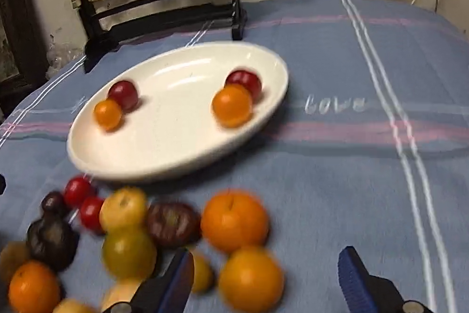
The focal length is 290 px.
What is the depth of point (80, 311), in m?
0.139
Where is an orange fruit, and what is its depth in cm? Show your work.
Location: (233, 221)
Edges: (201, 228), (266, 212)
Span in pixels = sqrt((266 - 201)^2 + (228 - 212)^2) = 67 px
Real span: about 4.3 cm
Distance = focal length * real span / span in pixels = 290 * 4.3 / 67 = 18.6 cm
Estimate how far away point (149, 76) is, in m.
0.371
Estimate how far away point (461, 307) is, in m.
0.137
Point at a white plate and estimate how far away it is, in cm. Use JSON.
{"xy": [173, 134], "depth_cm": 28.5}
